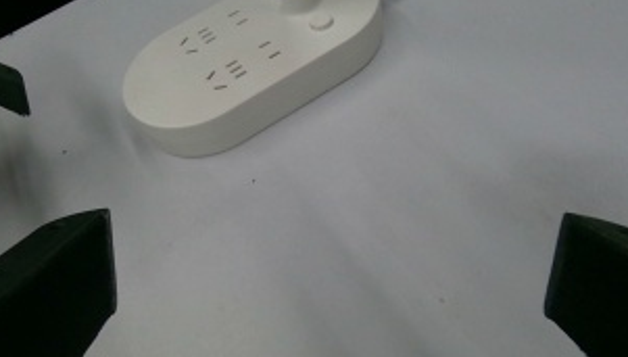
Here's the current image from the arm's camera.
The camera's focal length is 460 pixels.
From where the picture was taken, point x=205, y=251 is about 243 mm away.
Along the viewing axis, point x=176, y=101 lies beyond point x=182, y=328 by 49 mm.
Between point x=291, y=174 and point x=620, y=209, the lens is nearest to point x=620, y=209.
